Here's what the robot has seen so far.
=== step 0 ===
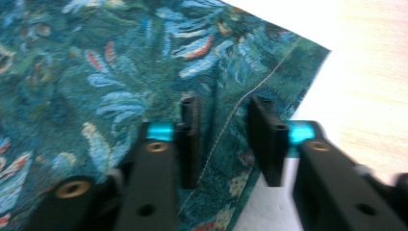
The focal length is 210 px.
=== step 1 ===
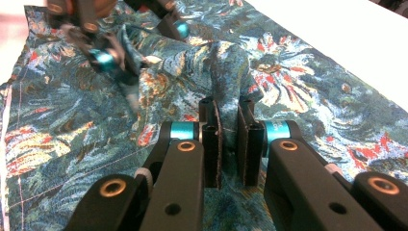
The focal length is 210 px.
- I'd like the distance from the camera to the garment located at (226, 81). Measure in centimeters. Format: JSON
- {"estimate_cm": 11}
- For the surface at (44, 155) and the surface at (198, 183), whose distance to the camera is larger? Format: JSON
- {"estimate": "surface at (44, 155)"}
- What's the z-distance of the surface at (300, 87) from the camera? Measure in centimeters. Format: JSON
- {"estimate_cm": 22}
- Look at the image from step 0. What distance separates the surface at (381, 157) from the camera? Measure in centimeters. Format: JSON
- {"estimate_cm": 12}
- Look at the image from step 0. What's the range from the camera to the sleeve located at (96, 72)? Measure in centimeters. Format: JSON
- {"estimate_cm": 12}
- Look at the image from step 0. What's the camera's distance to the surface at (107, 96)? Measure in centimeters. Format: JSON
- {"estimate_cm": 12}
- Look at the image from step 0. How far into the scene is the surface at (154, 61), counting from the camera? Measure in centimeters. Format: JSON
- {"estimate_cm": 13}
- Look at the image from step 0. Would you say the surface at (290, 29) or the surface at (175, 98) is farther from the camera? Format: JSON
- {"estimate": "surface at (290, 29)"}
